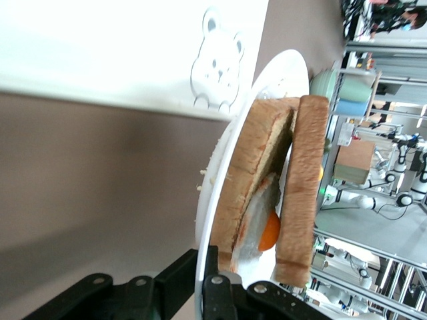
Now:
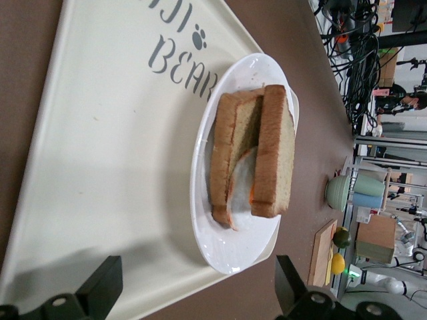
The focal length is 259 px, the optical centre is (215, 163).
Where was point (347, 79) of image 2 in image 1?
out of view
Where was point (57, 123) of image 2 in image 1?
out of view
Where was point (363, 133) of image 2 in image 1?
[355, 39]
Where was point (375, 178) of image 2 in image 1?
[363, 83]
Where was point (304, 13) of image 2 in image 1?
out of view
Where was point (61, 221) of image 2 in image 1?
out of view
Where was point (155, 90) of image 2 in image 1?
out of view
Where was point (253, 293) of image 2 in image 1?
hidden
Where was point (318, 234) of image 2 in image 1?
hidden
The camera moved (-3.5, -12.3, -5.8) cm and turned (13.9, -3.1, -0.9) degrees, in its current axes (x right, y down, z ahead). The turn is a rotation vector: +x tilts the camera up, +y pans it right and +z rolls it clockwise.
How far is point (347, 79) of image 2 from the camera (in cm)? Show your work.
Match in image 1: out of view, so can't triangulate
Depth by eye: about 93.3 cm
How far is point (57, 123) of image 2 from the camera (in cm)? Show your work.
Match in image 1: out of view, so can't triangulate
Depth by eye: about 13.7 cm
